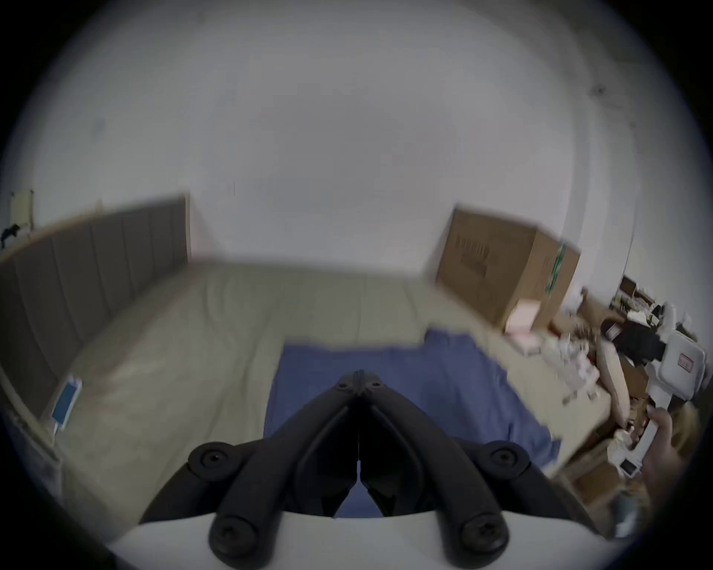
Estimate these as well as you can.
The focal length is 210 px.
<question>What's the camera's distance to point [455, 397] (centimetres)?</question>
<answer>43.9cm</answer>
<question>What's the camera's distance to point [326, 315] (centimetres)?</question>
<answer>69.2cm</answer>
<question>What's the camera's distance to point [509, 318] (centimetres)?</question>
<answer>76.5cm</answer>
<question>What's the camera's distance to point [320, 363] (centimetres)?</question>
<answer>48.3cm</answer>
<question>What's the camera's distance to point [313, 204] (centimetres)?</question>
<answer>100.9cm</answer>
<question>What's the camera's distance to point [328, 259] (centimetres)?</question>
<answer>114.5cm</answer>
